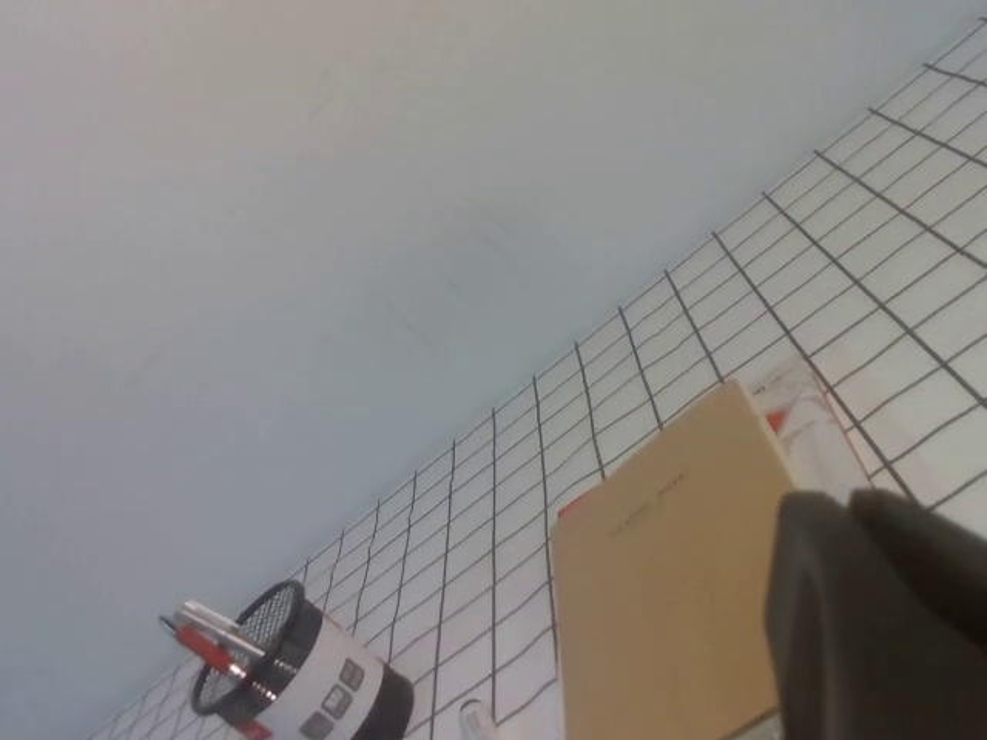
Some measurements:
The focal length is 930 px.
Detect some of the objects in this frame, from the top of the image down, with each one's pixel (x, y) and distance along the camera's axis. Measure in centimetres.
1. brown cardboard box: [662, 568]; 44.3 cm
2. black mesh pen holder: [293, 671]; 52.1 cm

